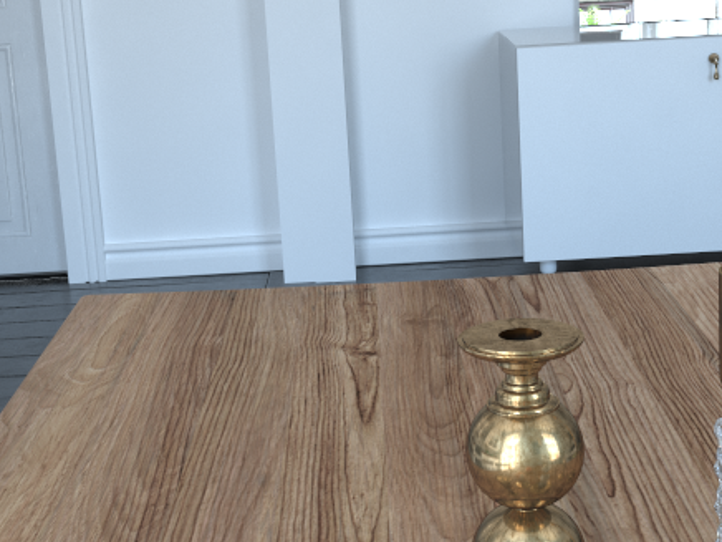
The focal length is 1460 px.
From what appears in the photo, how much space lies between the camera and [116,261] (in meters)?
4.72

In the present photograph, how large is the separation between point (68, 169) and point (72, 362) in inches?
128

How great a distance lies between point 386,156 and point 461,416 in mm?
3426

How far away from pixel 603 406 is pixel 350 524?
31 cm

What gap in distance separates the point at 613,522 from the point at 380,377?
39 cm

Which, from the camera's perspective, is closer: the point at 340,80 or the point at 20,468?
the point at 20,468

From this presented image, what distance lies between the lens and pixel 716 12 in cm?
450

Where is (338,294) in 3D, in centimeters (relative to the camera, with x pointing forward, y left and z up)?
(168, 3, -3)

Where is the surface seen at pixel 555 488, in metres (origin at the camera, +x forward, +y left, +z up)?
(0.65, -0.09, -0.10)

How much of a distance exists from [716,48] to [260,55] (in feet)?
4.65

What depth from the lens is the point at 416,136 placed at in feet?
15.2

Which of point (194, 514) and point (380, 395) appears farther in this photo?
point (380, 395)

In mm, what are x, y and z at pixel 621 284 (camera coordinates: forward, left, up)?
(1653, -296, -15)

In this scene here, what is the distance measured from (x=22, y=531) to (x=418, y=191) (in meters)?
3.66

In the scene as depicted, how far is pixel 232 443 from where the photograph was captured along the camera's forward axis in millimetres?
1233

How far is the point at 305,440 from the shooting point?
1.23 meters

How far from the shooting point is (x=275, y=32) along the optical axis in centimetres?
436

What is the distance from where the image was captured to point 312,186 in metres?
4.47

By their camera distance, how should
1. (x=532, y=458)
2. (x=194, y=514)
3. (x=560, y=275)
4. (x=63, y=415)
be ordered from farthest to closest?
(x=560, y=275) > (x=63, y=415) > (x=194, y=514) > (x=532, y=458)

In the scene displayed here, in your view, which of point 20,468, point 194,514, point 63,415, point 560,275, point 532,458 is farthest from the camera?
point 560,275

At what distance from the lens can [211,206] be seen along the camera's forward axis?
4694mm

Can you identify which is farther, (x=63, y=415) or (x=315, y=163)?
(x=315, y=163)

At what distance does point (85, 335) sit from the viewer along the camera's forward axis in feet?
5.12
